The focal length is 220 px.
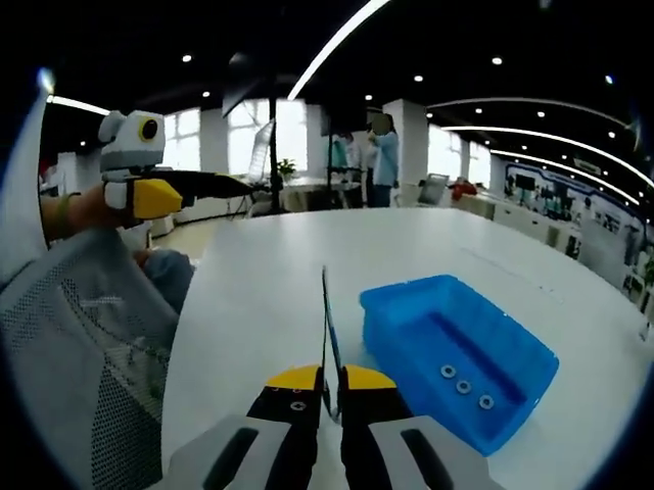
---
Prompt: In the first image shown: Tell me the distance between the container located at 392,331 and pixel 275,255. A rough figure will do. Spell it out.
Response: thirty centimetres

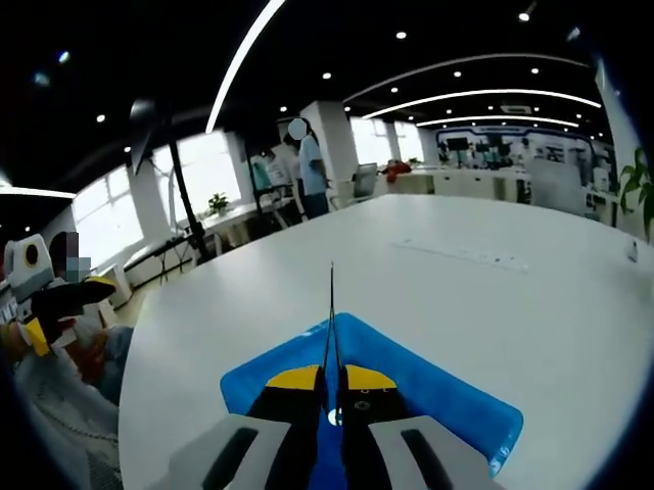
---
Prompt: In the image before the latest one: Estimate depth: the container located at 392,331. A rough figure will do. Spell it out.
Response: fifteen centimetres

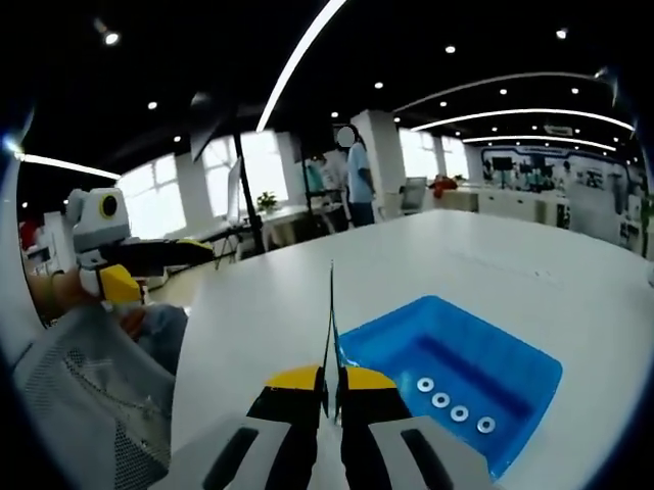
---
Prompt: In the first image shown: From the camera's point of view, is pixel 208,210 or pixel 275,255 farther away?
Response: pixel 208,210

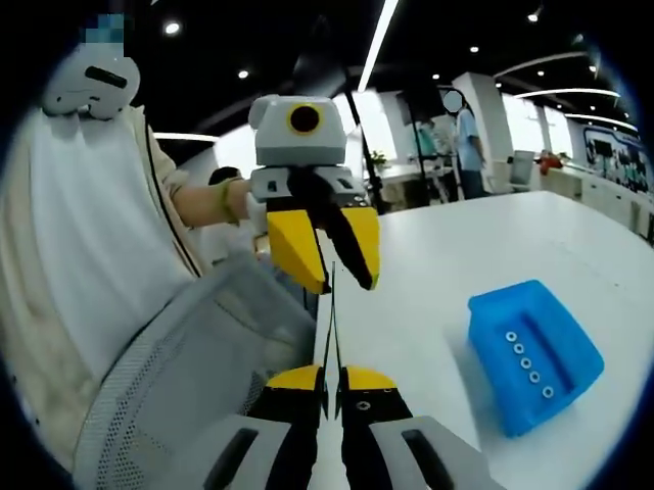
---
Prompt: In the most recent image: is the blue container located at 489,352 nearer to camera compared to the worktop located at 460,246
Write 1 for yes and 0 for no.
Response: 1

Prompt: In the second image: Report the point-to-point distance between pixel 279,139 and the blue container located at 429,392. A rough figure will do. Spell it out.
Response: one hundred eighty-two centimetres

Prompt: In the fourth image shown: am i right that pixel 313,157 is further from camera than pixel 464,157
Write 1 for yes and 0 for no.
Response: 0

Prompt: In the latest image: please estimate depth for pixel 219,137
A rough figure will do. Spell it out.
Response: three hundred sixty-five centimetres

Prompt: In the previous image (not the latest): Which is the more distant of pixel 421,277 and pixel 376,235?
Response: pixel 376,235

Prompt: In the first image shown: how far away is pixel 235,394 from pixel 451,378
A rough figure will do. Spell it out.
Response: eighteen centimetres

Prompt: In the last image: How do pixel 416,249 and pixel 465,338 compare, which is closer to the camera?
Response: pixel 465,338

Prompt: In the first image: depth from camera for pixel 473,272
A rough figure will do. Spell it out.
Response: thirty-four centimetres

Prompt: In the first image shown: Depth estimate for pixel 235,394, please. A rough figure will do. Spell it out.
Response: fourteen centimetres

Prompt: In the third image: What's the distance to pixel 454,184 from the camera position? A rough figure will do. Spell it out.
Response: two hundred sixty-six centimetres

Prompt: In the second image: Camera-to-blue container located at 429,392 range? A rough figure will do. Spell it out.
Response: eleven centimetres

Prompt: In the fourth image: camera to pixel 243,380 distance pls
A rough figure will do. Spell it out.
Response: twenty-one centimetres

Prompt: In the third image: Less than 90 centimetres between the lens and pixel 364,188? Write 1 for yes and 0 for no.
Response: 0

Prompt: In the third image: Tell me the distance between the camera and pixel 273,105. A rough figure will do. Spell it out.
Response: two hundred sixty centimetres

